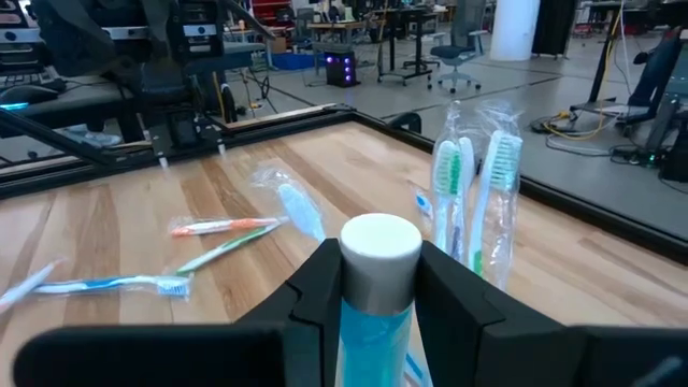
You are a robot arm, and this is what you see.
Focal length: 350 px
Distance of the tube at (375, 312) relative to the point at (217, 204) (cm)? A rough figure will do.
45 centimeters.
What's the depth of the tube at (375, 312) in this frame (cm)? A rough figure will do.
9 centimeters.
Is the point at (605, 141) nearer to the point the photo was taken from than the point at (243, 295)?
No.
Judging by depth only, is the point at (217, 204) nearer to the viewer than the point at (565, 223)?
No.
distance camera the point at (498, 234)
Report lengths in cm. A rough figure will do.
18 centimeters.
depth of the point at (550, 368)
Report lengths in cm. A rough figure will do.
4 centimeters.
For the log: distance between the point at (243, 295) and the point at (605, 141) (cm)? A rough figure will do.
336 centimeters.
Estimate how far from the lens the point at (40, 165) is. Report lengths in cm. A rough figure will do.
62 centimeters.
